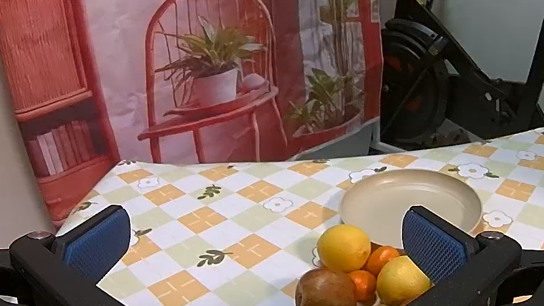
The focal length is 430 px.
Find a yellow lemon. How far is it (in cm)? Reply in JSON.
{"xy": [344, 247], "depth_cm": 44.5}
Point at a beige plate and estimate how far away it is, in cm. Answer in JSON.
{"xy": [375, 203], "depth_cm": 58.3}
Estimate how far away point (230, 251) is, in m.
0.527
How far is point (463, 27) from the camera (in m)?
1.634
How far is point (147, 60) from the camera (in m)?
1.008
